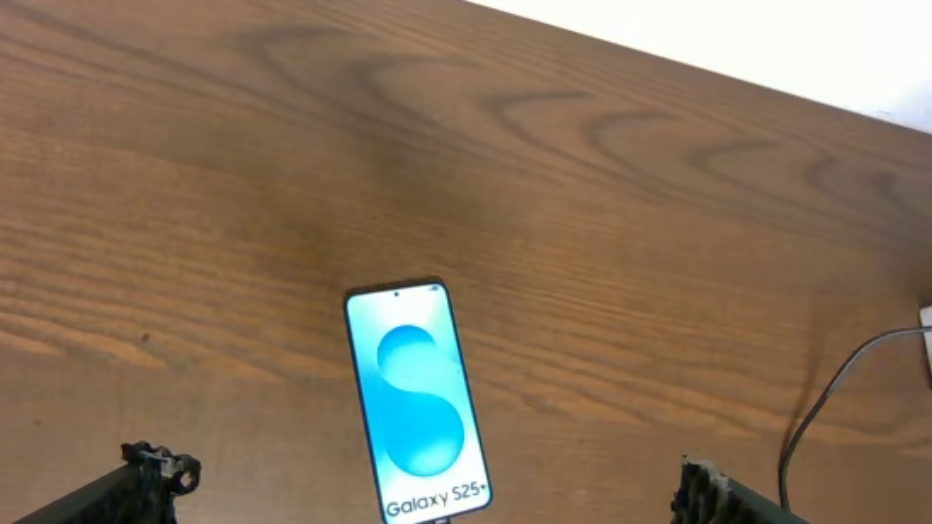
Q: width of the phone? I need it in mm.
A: 74 mm
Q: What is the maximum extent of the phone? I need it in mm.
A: 160 mm
